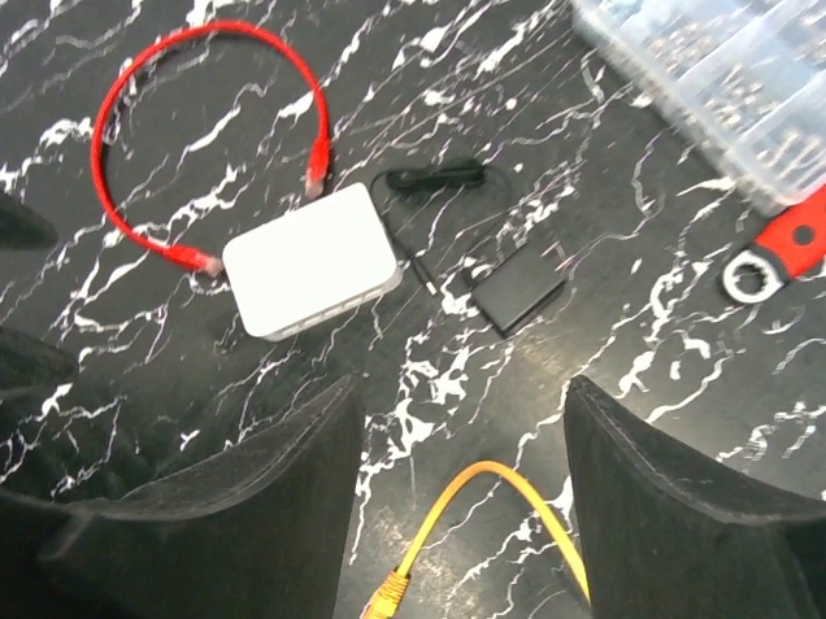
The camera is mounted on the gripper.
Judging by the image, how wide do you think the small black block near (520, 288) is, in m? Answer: 0.050
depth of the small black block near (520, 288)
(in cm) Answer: 33.8
